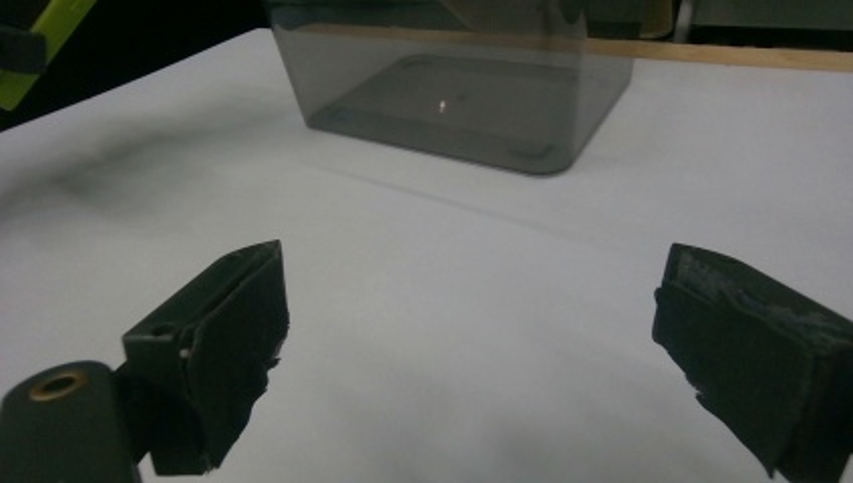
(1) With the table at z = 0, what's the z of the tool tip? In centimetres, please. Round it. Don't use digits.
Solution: seven centimetres
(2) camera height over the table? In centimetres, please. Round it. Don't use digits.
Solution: fifteen centimetres
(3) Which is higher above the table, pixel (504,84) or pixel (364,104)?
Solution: pixel (504,84)
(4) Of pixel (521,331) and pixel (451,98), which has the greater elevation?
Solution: pixel (451,98)
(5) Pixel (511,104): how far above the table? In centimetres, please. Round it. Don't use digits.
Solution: five centimetres
